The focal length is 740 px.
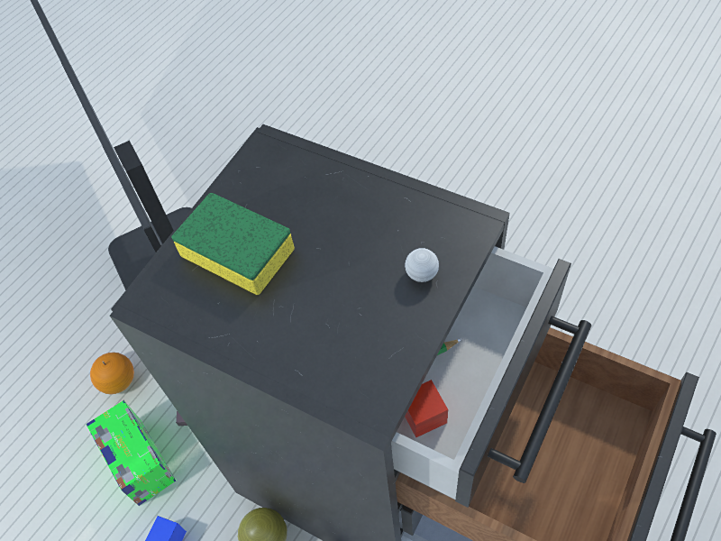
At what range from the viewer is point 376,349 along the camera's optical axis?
60.5 cm

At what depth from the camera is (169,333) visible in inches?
24.69

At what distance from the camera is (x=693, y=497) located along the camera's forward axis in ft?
2.199

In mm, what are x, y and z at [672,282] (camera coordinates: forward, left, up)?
(1209, -509, -20)

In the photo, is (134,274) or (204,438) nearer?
(204,438)

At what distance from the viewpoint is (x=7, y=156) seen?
58.04 inches

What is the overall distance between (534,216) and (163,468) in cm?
73.8

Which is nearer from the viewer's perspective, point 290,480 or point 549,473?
point 549,473

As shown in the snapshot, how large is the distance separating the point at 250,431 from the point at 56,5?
1.408m

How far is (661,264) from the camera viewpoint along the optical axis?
122.9 centimetres

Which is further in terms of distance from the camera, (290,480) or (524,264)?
(290,480)

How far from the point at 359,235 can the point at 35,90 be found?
1190 millimetres

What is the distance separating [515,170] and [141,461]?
80.9 centimetres

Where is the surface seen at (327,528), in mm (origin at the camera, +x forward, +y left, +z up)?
(934, 41, -325)

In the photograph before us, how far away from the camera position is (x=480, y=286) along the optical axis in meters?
0.739

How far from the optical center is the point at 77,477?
3.611 ft

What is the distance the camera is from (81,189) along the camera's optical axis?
4.632 ft
